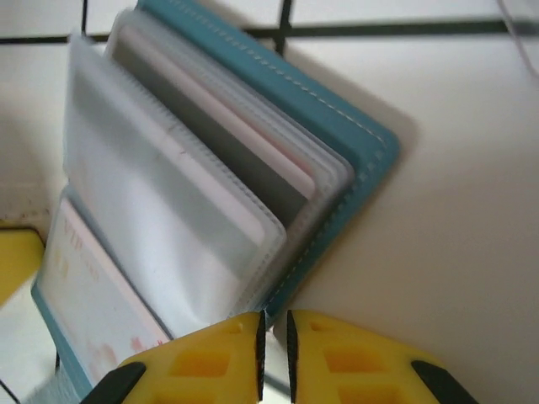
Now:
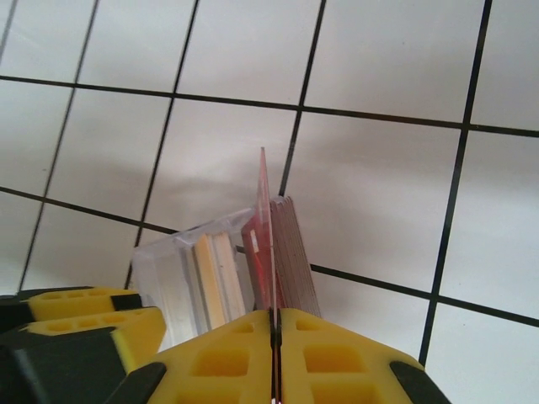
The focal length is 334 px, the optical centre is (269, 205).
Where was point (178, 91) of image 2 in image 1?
out of view
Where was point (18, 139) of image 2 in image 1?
out of view
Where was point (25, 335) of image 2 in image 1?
out of view
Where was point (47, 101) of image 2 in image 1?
out of view
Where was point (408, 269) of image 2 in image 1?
out of view
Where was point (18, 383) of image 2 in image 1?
out of view
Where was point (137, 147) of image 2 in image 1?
out of view
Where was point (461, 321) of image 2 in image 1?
out of view
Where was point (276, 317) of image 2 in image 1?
on the gripper
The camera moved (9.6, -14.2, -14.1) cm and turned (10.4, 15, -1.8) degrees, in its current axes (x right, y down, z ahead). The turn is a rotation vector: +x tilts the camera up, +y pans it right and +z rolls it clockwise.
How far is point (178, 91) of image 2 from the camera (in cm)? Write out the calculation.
Same point in image 1: out of view, so can't triangulate
Estimated depth ≈ 25.0 cm
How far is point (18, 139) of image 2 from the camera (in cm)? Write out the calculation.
Same point in image 1: out of view, so can't triangulate
Estimated depth ≈ 29.1 cm
